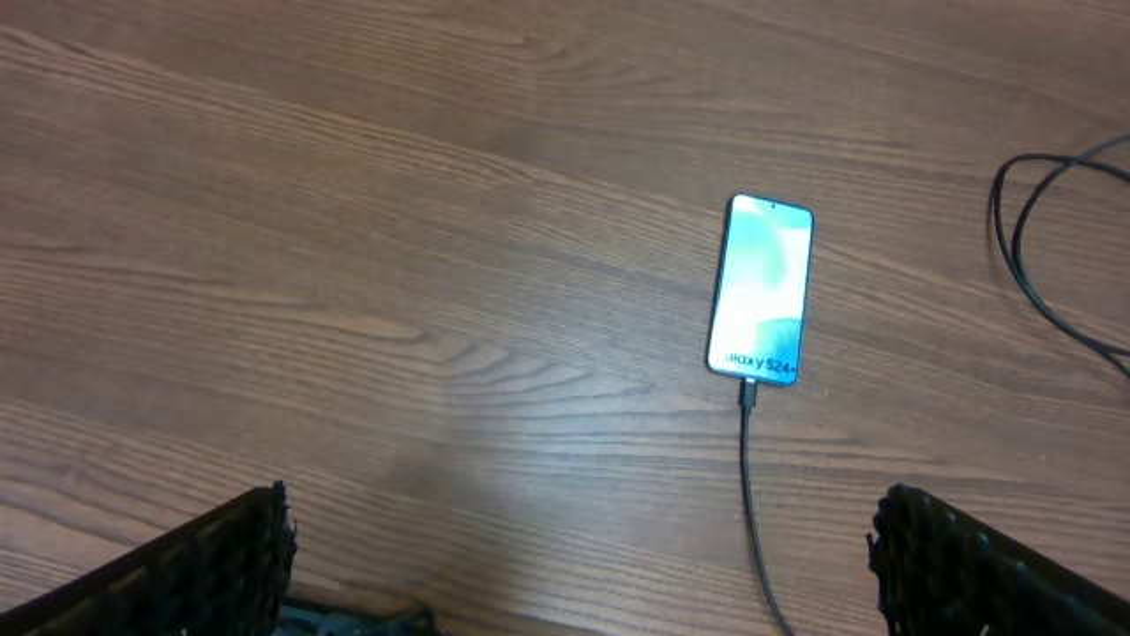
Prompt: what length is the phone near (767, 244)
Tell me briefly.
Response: About 15.6 centimetres.

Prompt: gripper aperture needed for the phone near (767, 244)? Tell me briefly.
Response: Best guess: 7.7 centimetres.

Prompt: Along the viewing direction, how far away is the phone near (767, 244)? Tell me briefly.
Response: Roughly 48.6 centimetres.

